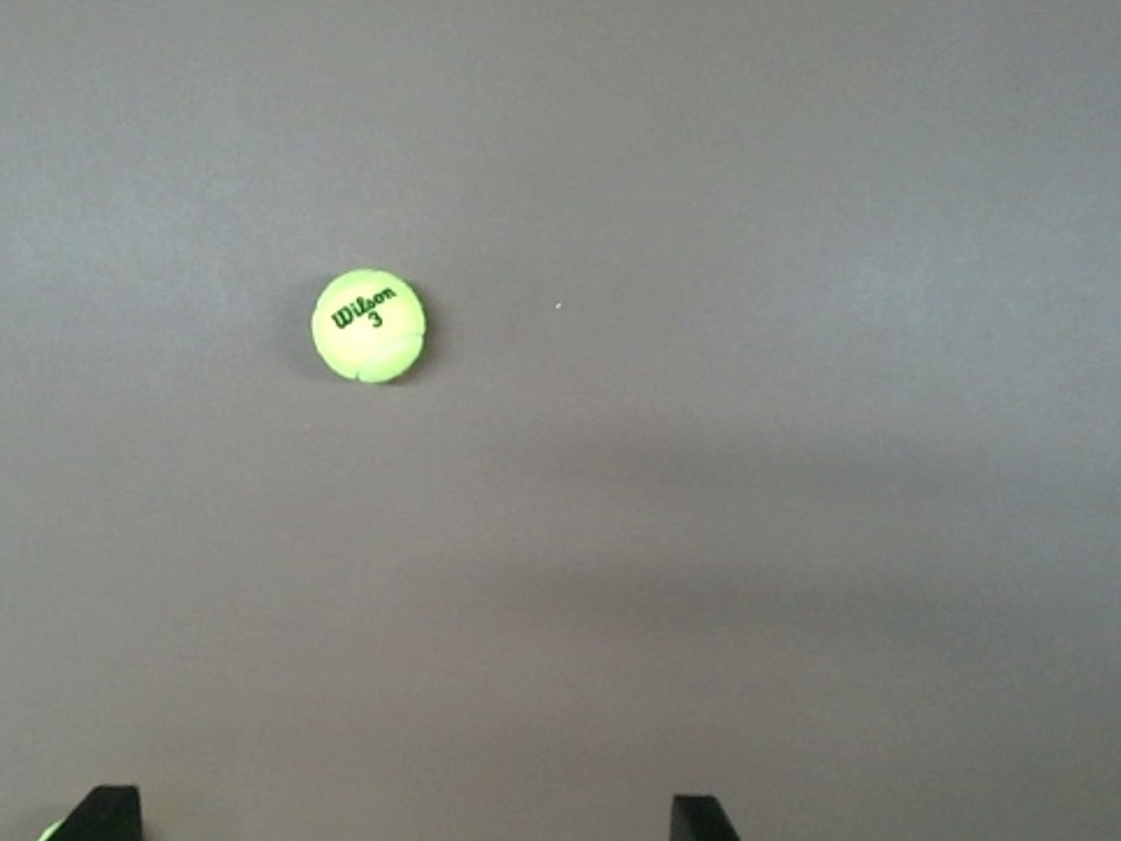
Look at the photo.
How wide must the gripper open to fit around the Wilson tennis ball seen at (371, 316)? Round it. Don't use digits. Seven centimetres
Please tell me the depth of the Wilson tennis ball seen at (371, 316) as seen from the camera. Round it. Don't use digits. Fifty-three centimetres
